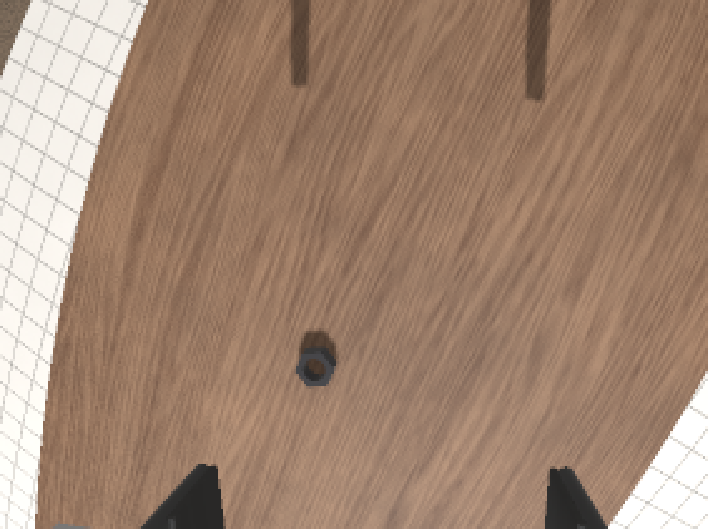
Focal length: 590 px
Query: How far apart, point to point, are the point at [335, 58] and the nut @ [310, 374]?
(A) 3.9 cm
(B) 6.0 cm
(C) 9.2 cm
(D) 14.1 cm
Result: (D) 14.1 cm
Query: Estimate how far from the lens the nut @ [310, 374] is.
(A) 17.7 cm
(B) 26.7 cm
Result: (B) 26.7 cm
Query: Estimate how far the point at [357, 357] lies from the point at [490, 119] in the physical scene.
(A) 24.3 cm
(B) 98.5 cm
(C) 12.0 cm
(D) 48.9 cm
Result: (C) 12.0 cm
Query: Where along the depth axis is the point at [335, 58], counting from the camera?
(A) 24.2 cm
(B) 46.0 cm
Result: (A) 24.2 cm
